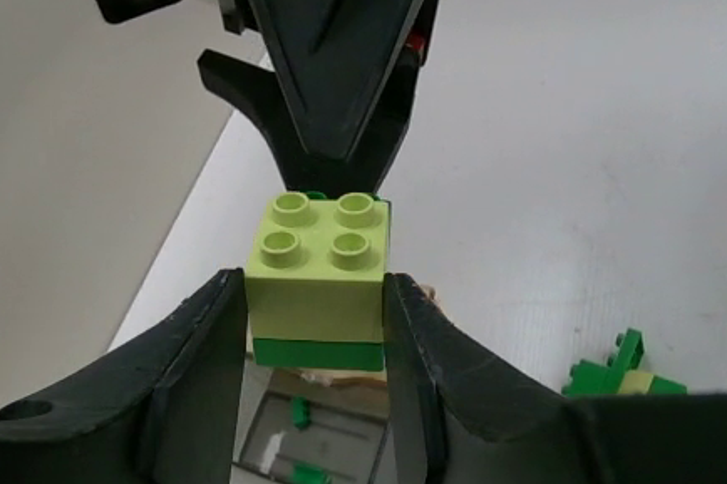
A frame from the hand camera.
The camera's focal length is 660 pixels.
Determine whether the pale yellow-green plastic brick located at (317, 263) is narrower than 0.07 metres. Yes.
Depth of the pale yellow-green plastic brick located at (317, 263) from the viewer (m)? 0.145
